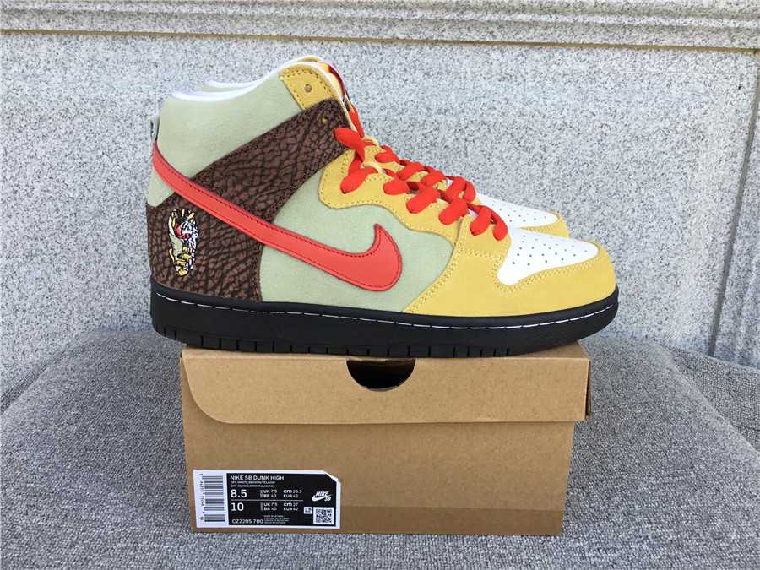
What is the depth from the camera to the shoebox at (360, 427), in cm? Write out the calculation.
Opposite edges: (181, 417), (591, 414)
True size across the line of sight: about 34.8 cm
Size in the image = sqrt((591 - 181)^2 + (417 - 414)^2) = 410 px
Focal length: about 680 px
Distance = focal length * true size / size in the image = 680 * 34.8 / 410 = 57.7 cm
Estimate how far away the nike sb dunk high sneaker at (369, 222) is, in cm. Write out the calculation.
Opposite edges: (148, 237), (610, 258)
True size across the line of sight: about 28.7 cm
Size in the image = sqrt((610 - 148)^2 + (258 - 237)^2) = 462 px
Distance = focal length * true size / size in the image = 680 * 28.7 / 462 = 42.2 cm
